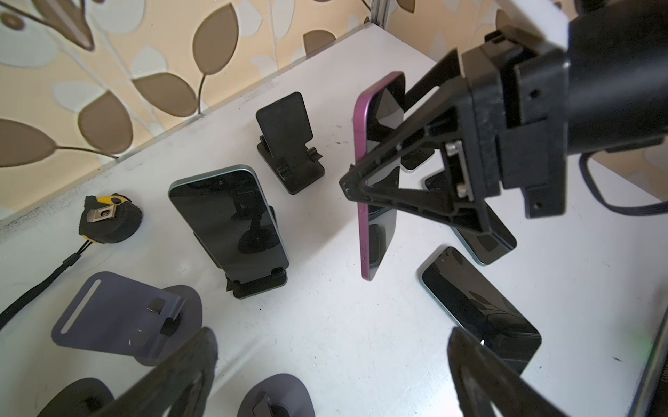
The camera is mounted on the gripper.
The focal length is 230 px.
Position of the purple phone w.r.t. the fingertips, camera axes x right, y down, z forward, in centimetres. (2.7, -10.5, 3.9)
